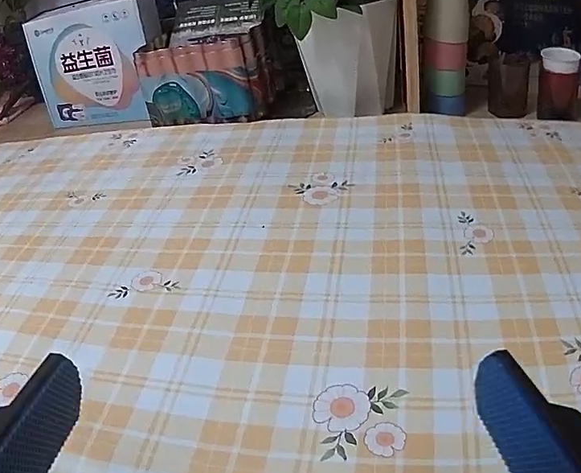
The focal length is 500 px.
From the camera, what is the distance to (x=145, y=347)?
1.267ft

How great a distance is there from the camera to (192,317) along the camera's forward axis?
0.412 meters

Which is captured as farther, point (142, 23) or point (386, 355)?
point (142, 23)

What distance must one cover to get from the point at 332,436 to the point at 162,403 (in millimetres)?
126

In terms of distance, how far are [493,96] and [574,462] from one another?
765 mm

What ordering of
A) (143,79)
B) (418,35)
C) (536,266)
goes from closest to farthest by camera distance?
(536,266) → (418,35) → (143,79)

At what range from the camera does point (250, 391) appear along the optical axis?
34.3cm

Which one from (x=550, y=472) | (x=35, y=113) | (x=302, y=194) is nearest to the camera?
(x=550, y=472)

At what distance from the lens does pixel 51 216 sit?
1.908ft

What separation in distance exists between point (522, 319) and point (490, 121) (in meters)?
0.390

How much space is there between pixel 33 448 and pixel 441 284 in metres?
0.372

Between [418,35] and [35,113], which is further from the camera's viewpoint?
[35,113]

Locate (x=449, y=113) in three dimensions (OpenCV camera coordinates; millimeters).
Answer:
(249, -189, 728)

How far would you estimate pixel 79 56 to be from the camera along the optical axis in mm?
832

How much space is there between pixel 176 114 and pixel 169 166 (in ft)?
0.573

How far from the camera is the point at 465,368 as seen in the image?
0.335 metres

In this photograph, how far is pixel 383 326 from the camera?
380 mm

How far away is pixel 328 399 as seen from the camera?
0.332 meters

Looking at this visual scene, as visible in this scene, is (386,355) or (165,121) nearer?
(386,355)

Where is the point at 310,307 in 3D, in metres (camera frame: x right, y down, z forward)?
(0.017, 0.059, 0.407)

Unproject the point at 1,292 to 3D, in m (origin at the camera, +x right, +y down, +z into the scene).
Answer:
(-0.309, 0.062, 0.463)

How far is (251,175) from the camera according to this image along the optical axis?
1.969 feet

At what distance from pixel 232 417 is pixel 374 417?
3.81 inches
